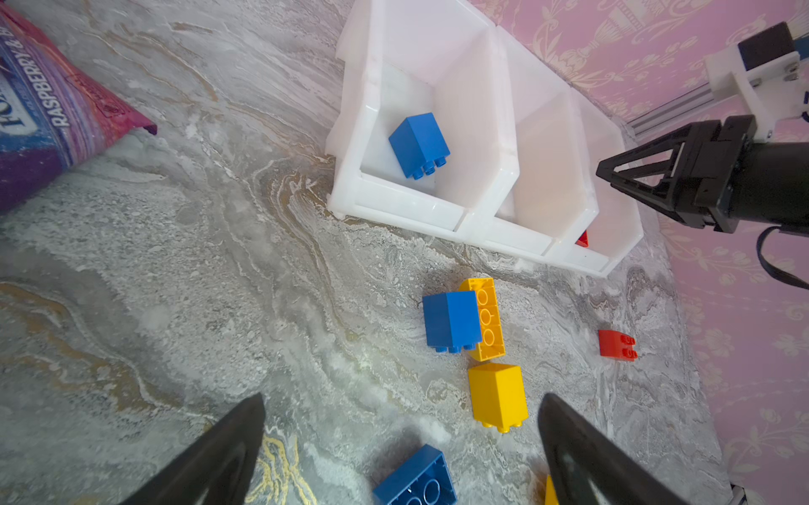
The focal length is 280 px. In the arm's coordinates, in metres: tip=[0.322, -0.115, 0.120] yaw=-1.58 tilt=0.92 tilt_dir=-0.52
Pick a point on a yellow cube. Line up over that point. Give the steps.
Yellow cube: pixel (495, 381)
Where the gripper would land: (310, 377)
Offset right in the picture ≈ 0.138 m
Offset up in the picture ≈ -0.008 m
Picture right, in the arm's axes = (cos(yaw), sin(yaw)) = (cos(-1.58), sin(-1.58)) = (-0.009, -1.000)
Picture up, in the arm's axes = (-sin(yaw), cos(yaw)) = (1.000, -0.009)
Move = offset right · picture right + offset up · picture up = 0.138 · (-0.009, -1.000) + (-0.008) · (1.000, -0.009) = (-0.009, -0.138) m
Goal = tip + move = (0.322, -0.115) + (-0.009, -0.138) = (0.313, -0.253) m
Length of the move = √((-0.009)² + (-0.138)²) = 0.138 m
Lined up before moving (within 0.02 m)? 0.138 ≥ 0.02, so no
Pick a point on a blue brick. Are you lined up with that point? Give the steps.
Blue brick: pixel (451, 309)
Where the gripper would land: (310, 377)
Offset right in the picture ≈ 0.094 m
Offset up in the picture ≈ 0.043 m
Picture right, in the arm's axes = (cos(yaw), sin(yaw)) = (cos(-1.58), sin(-1.58)) = (-0.009, -1.000)
Picture up, in the arm's axes = (-sin(yaw), cos(yaw)) = (1.000, -0.009)
Move = offset right · picture right + offset up · picture up = 0.094 · (-0.009, -1.000) + 0.043 · (1.000, -0.009) = (0.042, -0.094) m
Goal = tip + move = (0.322, -0.115) + (0.042, -0.094) = (0.364, -0.209) m
Length of the move = √(0.042² + (-0.094)²) = 0.103 m
Lined up (within 0.02 m)? 0.103 ≥ 0.02, so no
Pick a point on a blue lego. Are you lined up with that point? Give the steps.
Blue lego: pixel (417, 139)
Where the gripper would land: (310, 377)
Offset right in the picture ≈ 0.061 m
Offset up in the picture ≈ 0.170 m
Picture right, in the arm's axes = (cos(yaw), sin(yaw)) = (cos(-1.58), sin(-1.58)) = (-0.009, -1.000)
Picture up, in the arm's axes = (-sin(yaw), cos(yaw)) = (1.000, -0.009)
Move = offset right · picture right + offset up · picture up = 0.061 · (-0.009, -1.000) + 0.170 · (1.000, -0.009) = (0.169, -0.063) m
Goal = tip + move = (0.322, -0.115) + (0.169, -0.063) = (0.491, -0.178) m
Length of the move = √(0.169² + (-0.063)²) = 0.180 m
Lined up (within 0.02 m)? 0.180 ≥ 0.02, so no
